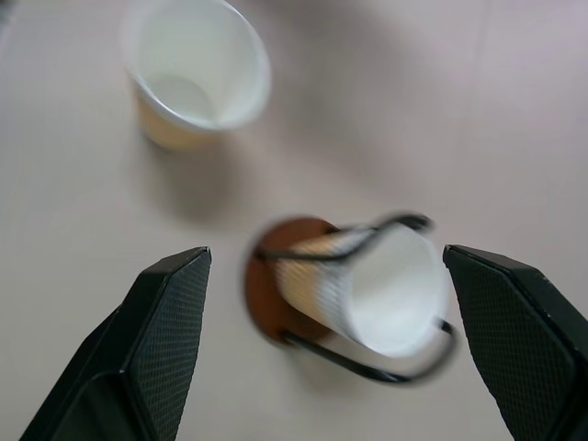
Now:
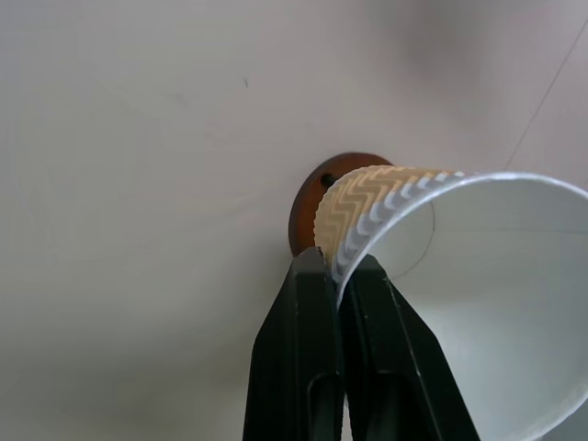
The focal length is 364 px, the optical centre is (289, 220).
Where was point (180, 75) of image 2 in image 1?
[120, 202]
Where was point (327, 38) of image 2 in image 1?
[237, 139]
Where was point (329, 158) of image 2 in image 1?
[267, 232]
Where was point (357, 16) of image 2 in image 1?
[258, 115]
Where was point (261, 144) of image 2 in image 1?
[202, 237]
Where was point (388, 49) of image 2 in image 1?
[293, 132]
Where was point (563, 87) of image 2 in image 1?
[470, 115]
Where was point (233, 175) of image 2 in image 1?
hidden
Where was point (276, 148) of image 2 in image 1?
[216, 236]
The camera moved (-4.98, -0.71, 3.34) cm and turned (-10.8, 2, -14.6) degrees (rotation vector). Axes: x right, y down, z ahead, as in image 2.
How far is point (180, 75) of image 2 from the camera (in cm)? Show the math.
In image 1: (120, 202)
Lens distortion: small
Without the rotation = (120, 202) rotated by (10.8, -2, 14.6) degrees = (117, 85)
Shift in x = 117 - 180 = -63 px
Pixels from centre = 117 - 289 = -172 px
Depth = (focal length × move right - pixels from centre × move ahead) / shift = (364 × (-4.98) - (-172) × 3.34) / (-63) = (-1812.72 - (-574.48)) / (-63) = -1238.24 / (-63) = 19.7 cm
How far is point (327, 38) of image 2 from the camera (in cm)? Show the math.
In image 1: (237, 139)
Lens distortion: small
Without the rotation = (237, 139) rotated by (10.8, -2, 14.6) degrees = (253, 50)
Shift in x = 253 - 327 = -74 px
Pixels from centre = 253 - 289 = -36 px
Depth = (focal length × move right - pixels from centre × move ahead) / shift = (364 × (-4.98) - (-36) × 3.34) / (-74) = (-1812.72 - (-120.24)) / (-74) = -1692.48 / (-74) = 22.9 cm
